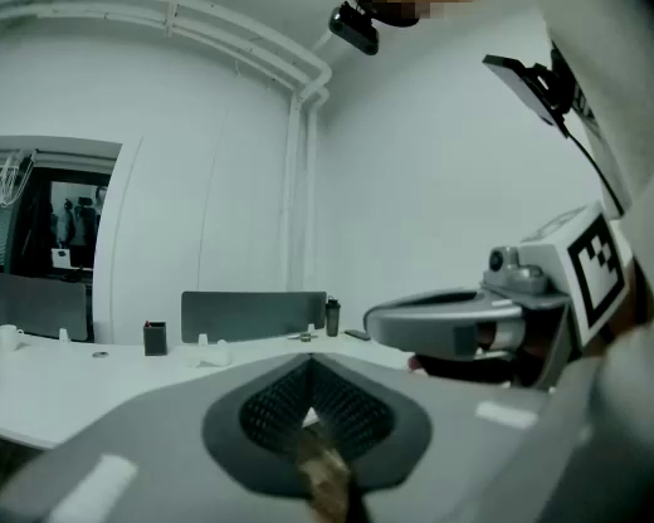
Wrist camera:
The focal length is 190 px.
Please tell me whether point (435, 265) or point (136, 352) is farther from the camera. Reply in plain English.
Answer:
Point (435, 265), by depth.
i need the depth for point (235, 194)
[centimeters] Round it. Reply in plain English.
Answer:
That's 104cm.
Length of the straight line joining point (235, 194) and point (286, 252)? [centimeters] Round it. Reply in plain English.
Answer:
About 49cm.
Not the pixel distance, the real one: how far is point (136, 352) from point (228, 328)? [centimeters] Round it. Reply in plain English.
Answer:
About 42cm apart.
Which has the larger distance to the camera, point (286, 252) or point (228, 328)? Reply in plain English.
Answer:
Point (286, 252), by depth.
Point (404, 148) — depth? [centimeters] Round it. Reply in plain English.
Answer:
The camera is 102cm from point (404, 148).
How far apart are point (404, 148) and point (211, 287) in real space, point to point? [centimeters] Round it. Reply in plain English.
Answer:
139cm or so.
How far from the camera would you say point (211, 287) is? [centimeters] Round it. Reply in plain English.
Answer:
Point (211, 287) sits about 95cm away.
